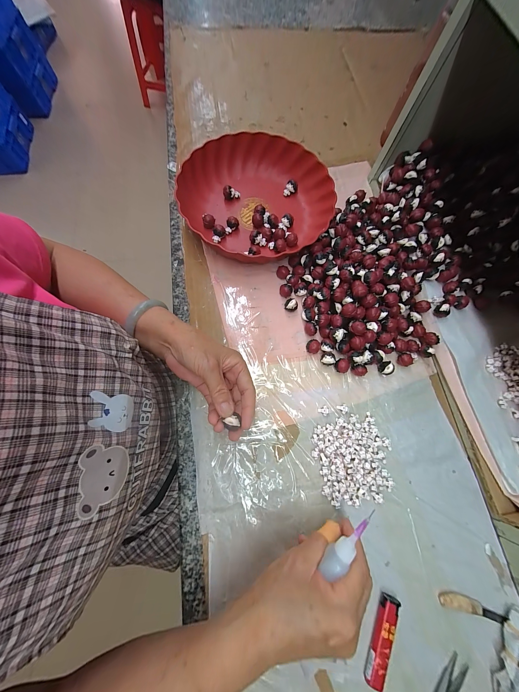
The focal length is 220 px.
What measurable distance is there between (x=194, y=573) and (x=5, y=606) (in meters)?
0.181

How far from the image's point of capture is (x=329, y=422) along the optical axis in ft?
0.999

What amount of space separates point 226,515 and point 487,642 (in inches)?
12.59

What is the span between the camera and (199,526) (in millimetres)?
266

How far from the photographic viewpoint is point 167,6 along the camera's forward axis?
0.585 meters

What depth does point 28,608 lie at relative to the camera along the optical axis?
14.2 cm

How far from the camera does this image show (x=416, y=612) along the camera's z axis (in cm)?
25.4

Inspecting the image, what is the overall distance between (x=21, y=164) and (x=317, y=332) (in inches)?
90.01

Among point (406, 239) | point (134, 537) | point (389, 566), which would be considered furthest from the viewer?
point (406, 239)

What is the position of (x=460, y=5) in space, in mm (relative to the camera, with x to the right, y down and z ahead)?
(233, -394, 258)

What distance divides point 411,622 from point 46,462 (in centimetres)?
40.3

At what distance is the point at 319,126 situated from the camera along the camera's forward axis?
1.799 ft

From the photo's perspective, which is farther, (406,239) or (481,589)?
(406,239)

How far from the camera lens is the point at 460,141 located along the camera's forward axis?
0.357 metres

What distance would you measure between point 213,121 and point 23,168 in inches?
74.35

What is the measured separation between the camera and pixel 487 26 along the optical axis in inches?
10.36

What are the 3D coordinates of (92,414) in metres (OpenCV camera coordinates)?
(-0.136, 0.056, 0.182)

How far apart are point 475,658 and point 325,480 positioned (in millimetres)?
234

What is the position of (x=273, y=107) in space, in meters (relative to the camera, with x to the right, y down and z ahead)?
(0.033, -0.549, 0.513)

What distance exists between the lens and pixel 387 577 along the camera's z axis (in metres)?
0.260

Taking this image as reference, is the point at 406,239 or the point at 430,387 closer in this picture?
the point at 430,387

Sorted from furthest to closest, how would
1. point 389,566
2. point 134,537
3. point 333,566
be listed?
point 134,537 → point 389,566 → point 333,566
